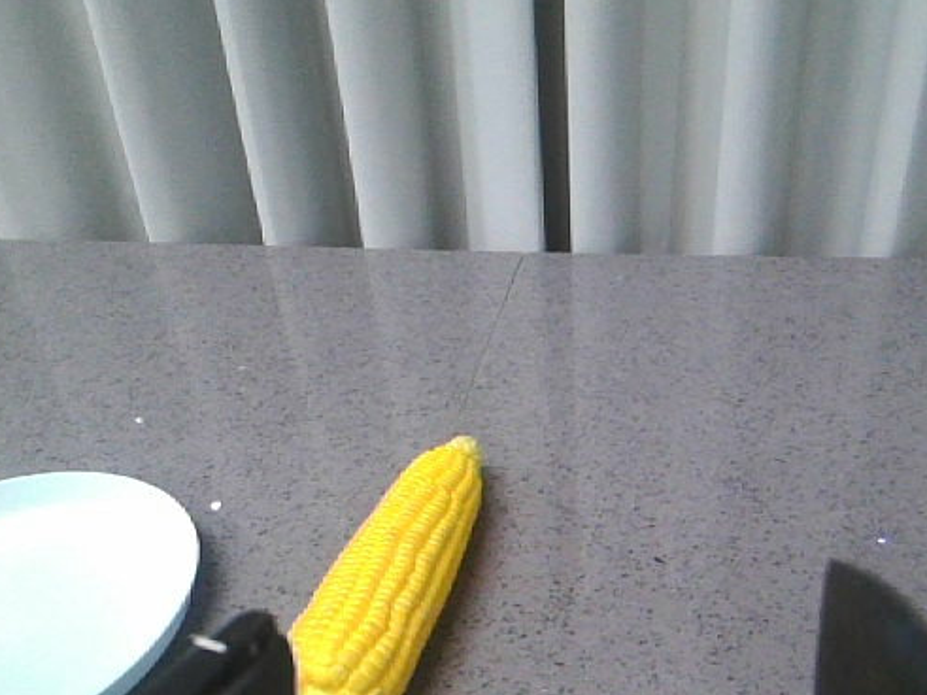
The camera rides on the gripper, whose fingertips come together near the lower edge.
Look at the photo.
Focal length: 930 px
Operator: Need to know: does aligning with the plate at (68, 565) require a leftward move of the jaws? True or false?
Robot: True.
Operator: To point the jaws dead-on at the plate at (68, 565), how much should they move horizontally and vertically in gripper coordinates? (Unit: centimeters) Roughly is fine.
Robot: 23 to the left / 15 down
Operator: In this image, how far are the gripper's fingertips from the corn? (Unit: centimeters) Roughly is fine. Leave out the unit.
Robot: 24
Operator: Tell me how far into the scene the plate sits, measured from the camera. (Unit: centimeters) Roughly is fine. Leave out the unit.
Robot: 45
